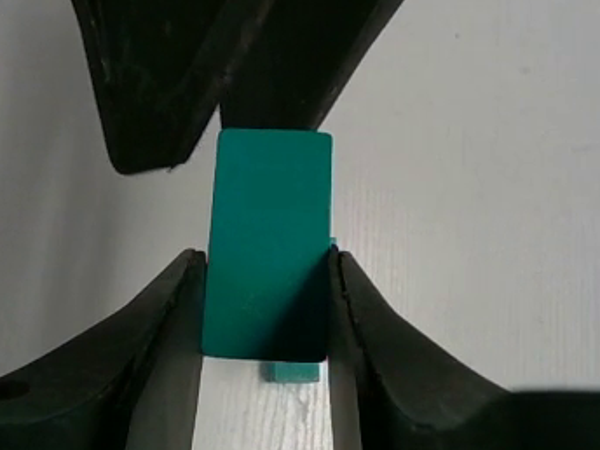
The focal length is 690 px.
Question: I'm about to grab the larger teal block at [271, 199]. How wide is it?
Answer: About 2.4 centimetres across.

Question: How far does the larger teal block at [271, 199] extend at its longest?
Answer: Best guess, 4.8 centimetres.

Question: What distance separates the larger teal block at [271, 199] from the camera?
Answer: It's about 14.3 centimetres away.

